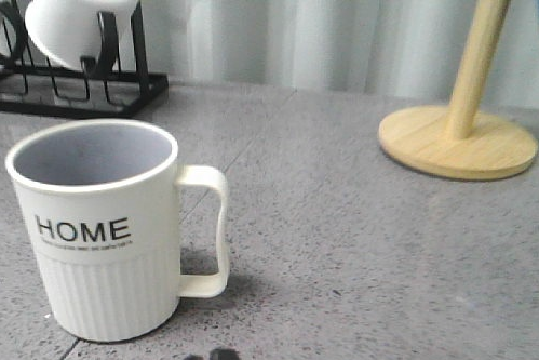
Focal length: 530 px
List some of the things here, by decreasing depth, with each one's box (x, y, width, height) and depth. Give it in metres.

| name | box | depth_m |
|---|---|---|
| white mug | [25, 0, 112, 71] | 0.486 |
| wooden stand | [379, 0, 159, 181] | 0.457 |
| white mug | [5, 119, 224, 223] | 0.228 |

